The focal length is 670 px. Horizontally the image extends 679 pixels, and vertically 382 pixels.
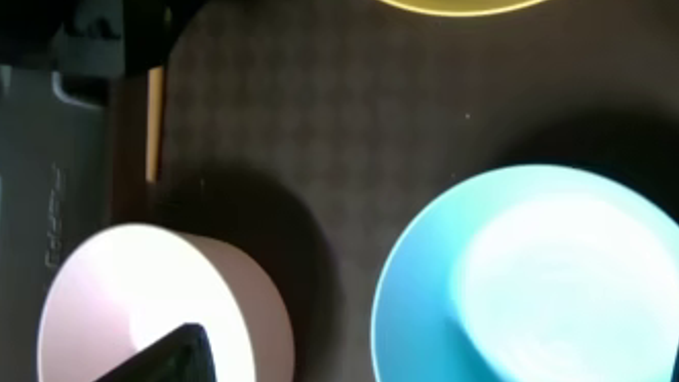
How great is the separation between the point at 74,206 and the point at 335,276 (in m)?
0.14

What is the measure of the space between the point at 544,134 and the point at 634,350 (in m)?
0.09

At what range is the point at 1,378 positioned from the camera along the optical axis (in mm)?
338

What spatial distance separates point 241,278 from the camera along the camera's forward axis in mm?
289

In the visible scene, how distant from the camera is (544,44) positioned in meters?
0.25

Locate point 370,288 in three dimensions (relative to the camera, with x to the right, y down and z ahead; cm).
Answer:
(1.4, 4.2, 29.1)

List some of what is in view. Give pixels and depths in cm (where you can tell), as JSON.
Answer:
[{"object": "light blue bowl", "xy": [554, 329], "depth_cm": 25.0}, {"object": "white-pink bowl", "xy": [154, 329]}]

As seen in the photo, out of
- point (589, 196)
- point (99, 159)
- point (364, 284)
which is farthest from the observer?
point (99, 159)

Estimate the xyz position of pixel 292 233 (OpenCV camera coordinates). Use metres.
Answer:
(-0.020, 0.019, 0.310)

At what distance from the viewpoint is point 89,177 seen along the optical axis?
36.1cm

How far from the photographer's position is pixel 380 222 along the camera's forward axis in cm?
28.7

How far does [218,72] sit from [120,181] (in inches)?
3.16

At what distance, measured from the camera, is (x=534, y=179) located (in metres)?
0.22

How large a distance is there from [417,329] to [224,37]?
0.17m

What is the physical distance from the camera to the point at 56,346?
326 mm

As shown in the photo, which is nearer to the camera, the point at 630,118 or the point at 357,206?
the point at 630,118

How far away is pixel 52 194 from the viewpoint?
346mm

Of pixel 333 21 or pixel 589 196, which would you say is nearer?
pixel 589 196
